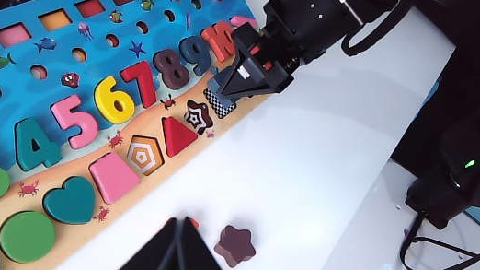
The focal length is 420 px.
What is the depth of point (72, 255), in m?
0.312
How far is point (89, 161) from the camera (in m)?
0.337
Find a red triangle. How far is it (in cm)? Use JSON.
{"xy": [179, 136], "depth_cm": 40.3}
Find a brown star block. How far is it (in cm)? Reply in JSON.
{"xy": [234, 247], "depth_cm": 36.6}
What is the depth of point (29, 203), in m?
0.301
